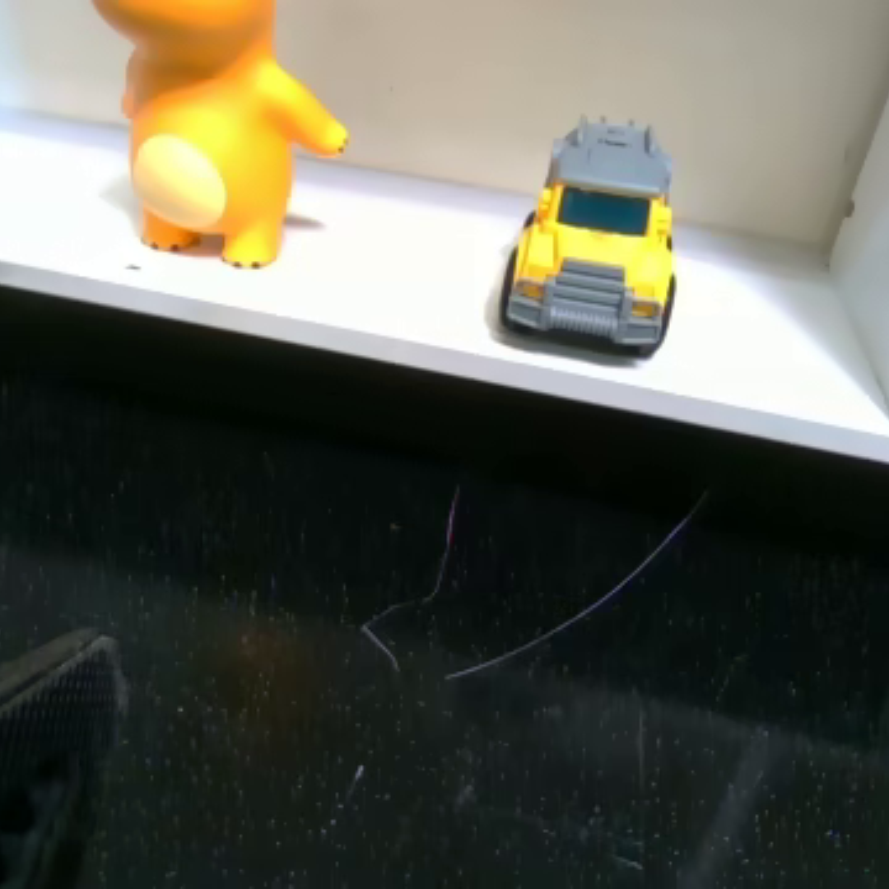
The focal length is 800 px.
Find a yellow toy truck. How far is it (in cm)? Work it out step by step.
Position in the image: (591, 282)
Endpoints: (527, 220), (671, 245)
Size in pixels = sqrt((671 - 527)^2 + (245 - 220)^2) = 146 px
Physical size ≈ 5.3 cm
Depth = focal length * physical size / size in pixels = 800 * 5.3 / 146 = 29.0 cm
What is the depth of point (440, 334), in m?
0.31
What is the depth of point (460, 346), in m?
0.30
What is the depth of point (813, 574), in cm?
36.1
